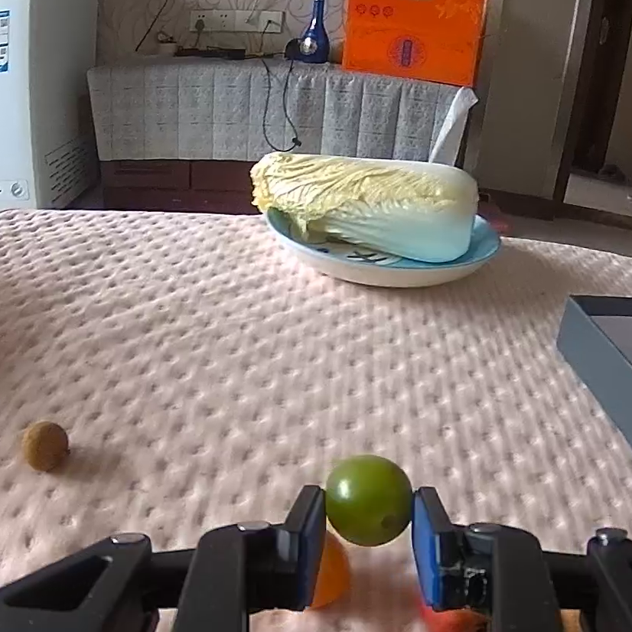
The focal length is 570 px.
### Would a ruler show the cabbage at (415, 210) as wider than 6 centimetres?
Yes.

### Seen from the camera, which is farther off, the cabbage at (415, 210) or the green fruit at (369, 493)? Reply in plain English.
That would be the cabbage.

### What is the distance between the camera and the box at (411, 17)? Answer in cm. Reply in plain English.
Somewhere near 147.1 centimetres.

